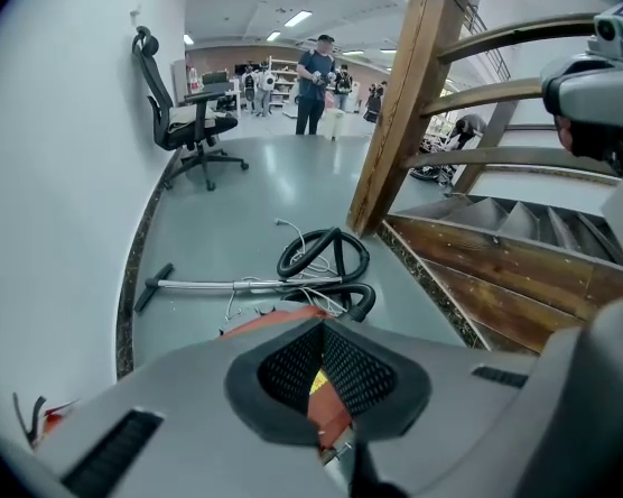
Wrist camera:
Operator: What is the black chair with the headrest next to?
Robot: The black chair is next to the white wall on the left.
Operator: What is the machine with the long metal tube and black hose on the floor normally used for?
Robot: Vacuuming floors
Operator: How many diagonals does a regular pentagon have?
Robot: A regular pentagon has five diagonals.
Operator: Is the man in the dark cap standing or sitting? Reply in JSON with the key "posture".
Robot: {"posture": "standing"}
Operator: Looking at this photo, is the spot at (374,110) or the spot at (232,204) farther from where the picture was taken? Answer in a sentence.
Robot: It would be the spot at (374,110).
Operator: Of the spot at (193,123) and the spot at (315,108), which sits deeper in the scene? Answer in a sentence.
Robot: The spot at (315,108) is further.
